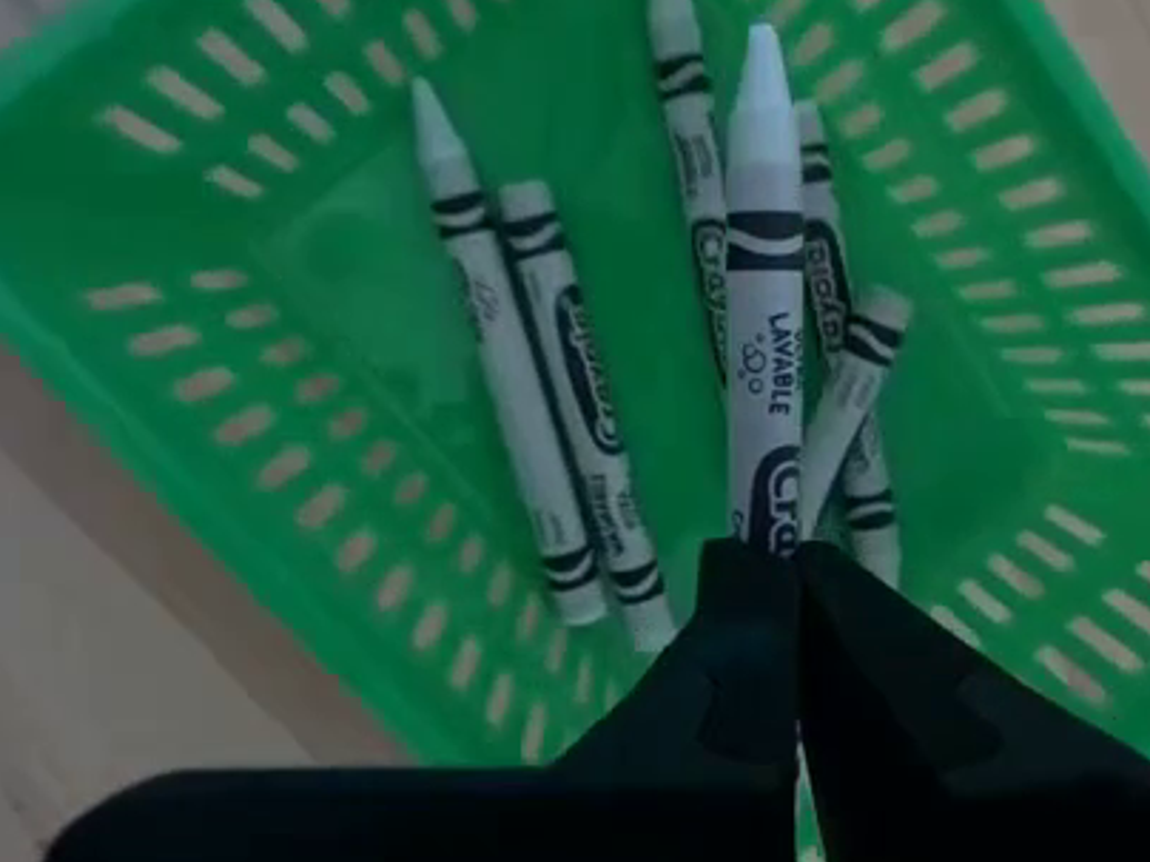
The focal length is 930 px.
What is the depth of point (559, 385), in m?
0.152
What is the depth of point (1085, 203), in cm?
12.1
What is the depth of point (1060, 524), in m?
0.167
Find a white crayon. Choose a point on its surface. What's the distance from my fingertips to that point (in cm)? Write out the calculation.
Where the fingertips would meet: pixel (799, 577), depth ≈ 10.9 cm
White crayon: pixel (465, 229), depth ≈ 14.7 cm
Ahead = object depth - fingertip depth = 14.7 - 10.9 = 3.8 cm
Right of the fingertips ≈ -4.9 cm
Down from the fingertips ≈ -4.9 cm
Straight-line distance = √(ahead² + right² + down²) = √(3.8² + (-4.9)² + (-4.9)²) = 7.9 cm
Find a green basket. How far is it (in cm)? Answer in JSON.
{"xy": [163, 197], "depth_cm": 12.4}
